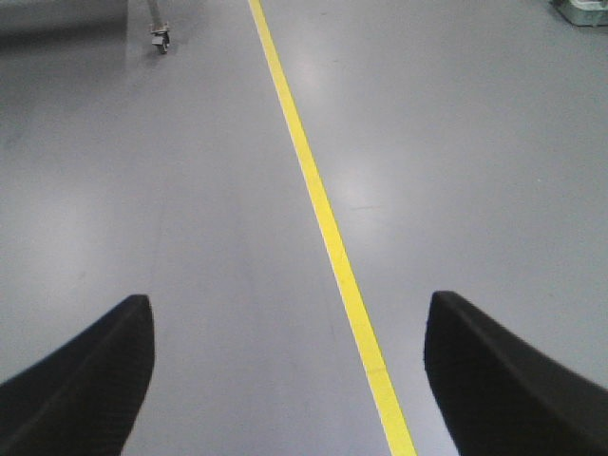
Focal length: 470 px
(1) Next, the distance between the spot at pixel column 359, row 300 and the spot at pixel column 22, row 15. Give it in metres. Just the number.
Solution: 2.25
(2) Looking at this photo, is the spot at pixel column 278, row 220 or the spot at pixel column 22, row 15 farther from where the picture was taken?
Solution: spot at pixel column 22, row 15
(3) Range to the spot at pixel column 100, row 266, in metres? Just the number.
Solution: 1.37
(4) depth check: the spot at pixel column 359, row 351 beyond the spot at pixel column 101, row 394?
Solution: yes
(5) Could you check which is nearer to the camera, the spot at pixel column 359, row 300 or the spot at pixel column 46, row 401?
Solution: spot at pixel column 46, row 401
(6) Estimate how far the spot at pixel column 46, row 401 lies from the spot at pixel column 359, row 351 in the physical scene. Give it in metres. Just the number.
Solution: 1.17
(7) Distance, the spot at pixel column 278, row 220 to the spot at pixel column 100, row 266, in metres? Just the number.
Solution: 0.54
